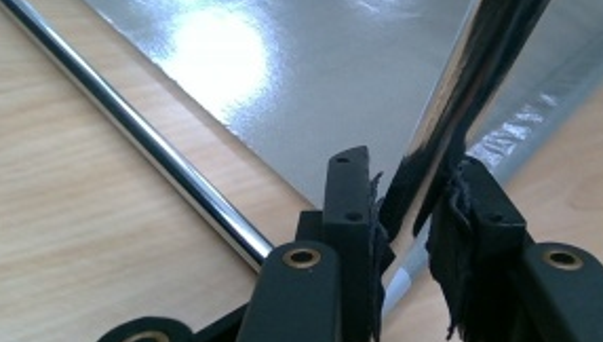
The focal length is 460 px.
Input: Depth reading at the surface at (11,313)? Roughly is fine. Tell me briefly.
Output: 14 cm.
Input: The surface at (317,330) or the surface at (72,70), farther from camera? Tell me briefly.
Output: I think the surface at (72,70).
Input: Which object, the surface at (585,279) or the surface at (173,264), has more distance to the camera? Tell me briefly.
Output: Probably the surface at (173,264).
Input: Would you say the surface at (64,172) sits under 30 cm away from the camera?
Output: Yes
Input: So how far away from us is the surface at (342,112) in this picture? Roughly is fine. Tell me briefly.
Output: Estimated at 21 cm.
